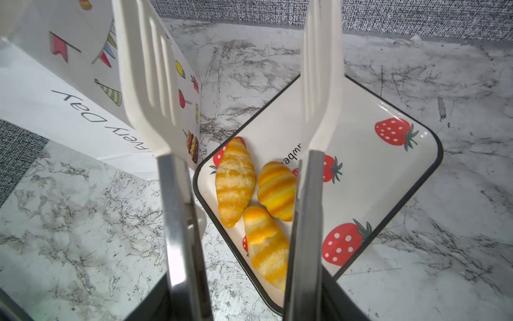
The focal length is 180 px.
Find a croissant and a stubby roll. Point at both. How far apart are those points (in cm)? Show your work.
Croissant: pixel (236, 181), depth ≈ 28.1 cm
Stubby roll: pixel (278, 190), depth ≈ 26.1 cm
Difference across the image ≈ 6.3 cm
Depth difference = 28.1 - 26.1 = 2.0 cm
Straight-line distance = √(difference across the image² + depth difference²) = √(6.3² + 2.0²) = 6.6 cm
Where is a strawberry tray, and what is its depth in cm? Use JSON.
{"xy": [361, 177], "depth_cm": 29.3}
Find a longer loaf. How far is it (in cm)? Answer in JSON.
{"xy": [266, 241], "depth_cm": 25.2}
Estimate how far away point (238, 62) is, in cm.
43.5
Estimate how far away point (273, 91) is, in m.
0.39
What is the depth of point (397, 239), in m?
0.26
